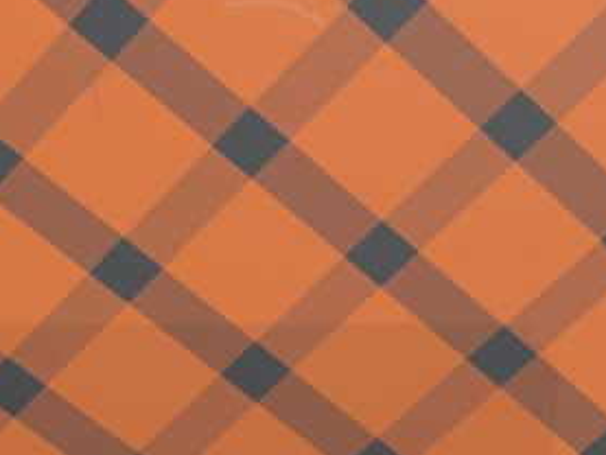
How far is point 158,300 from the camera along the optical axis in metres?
0.16

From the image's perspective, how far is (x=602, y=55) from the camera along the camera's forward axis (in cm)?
15.1

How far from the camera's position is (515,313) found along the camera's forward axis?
0.16 m

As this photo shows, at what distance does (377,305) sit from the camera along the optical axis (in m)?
0.16

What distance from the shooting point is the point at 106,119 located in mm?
146
